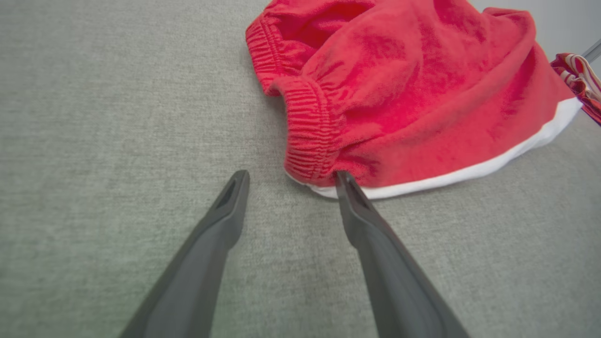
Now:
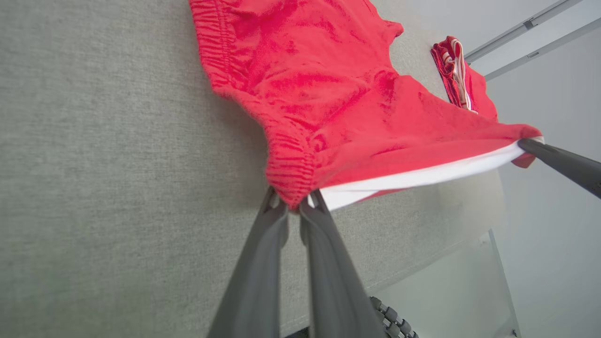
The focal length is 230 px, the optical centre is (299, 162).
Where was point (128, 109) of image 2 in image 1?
[260, 203]
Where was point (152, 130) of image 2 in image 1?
[291, 227]
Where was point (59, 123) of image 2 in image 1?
[185, 233]
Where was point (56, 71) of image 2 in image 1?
[180, 168]
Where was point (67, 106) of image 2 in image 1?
[194, 210]
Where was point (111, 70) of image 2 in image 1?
[237, 158]
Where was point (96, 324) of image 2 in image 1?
out of view
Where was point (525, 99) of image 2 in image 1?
out of view
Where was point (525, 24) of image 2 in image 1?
out of view
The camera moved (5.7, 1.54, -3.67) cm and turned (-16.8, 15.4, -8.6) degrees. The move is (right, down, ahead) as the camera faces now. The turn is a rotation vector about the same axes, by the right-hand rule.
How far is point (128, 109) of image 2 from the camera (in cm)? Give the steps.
Match in image 1: (260, 203)
Lens distortion: small
With the camera's turn undone = (260, 203) rotated by (16.8, -15.4, 8.6) degrees = (191, 124)
Disparity in x = 191 - 128 = 63 px
Pixels from centre = 191 - 299 = -108 px
Depth = (focal length * move right - pixels from centre * move ahead) / disparity = (230 * 5.7 - (-108) * (-3.67)) / 63 = (1311 - 396.36) / 63 = 914.64 / 63 = 14.5 cm
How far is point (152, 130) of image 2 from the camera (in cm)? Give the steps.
Match in image 1: (291, 227)
Lens distortion: small
With the camera's turn undone = (291, 227) rotated by (16.8, -15.4, 8.6) degrees = (223, 153)
Disparity in x = 223 - 152 = 71 px
Pixels from centre = 223 - 299 = -76 px
Depth = (focal length * move right - pixels from centre * move ahead) / disparity = (230 * 5.7 - (-76) * (-3.67)) / 71 = (1311 - 278.92) / 71 = 1032.08 / 71 = 14.5 cm
